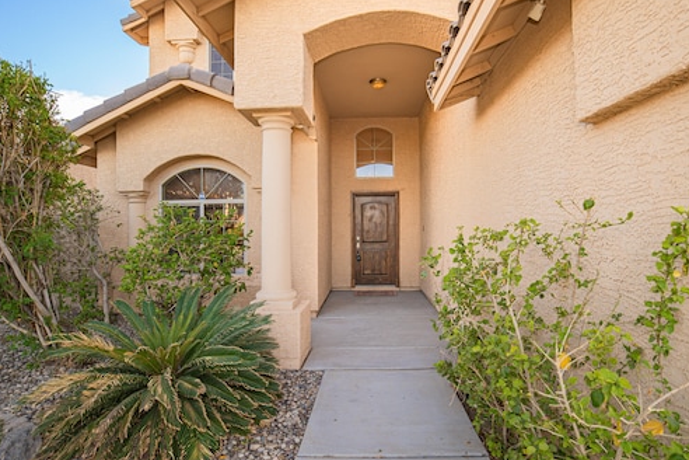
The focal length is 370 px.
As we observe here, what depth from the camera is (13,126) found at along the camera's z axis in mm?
3851

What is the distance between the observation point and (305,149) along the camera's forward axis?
6173mm

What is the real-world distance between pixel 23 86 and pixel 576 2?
4.91m

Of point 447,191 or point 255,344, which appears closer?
point 255,344

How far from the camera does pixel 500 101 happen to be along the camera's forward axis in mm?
3622

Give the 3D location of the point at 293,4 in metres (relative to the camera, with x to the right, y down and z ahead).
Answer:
(-0.58, -2.58, 4.21)

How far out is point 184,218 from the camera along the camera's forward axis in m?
4.81

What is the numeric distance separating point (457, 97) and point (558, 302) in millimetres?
2780

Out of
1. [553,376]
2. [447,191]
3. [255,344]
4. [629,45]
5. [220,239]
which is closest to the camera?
[629,45]

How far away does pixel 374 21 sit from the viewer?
14.1ft

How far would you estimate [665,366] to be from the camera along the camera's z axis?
1.53 metres

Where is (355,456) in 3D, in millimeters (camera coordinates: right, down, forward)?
(78, 1590, 2668)

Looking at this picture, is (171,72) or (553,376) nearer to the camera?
(553,376)

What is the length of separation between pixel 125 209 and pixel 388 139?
5811 millimetres

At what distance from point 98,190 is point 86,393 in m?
5.60

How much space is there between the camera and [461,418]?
10.1ft

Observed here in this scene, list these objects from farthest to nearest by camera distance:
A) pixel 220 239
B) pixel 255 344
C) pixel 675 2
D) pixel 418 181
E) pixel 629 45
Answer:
1. pixel 418 181
2. pixel 220 239
3. pixel 255 344
4. pixel 629 45
5. pixel 675 2

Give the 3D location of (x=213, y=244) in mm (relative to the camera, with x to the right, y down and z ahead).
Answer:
(-1615, 175, 4676)

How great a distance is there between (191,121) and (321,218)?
117 inches

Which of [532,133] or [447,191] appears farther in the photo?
[447,191]

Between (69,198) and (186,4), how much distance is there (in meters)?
3.40

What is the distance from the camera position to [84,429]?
8.80ft

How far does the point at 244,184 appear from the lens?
23.4 feet
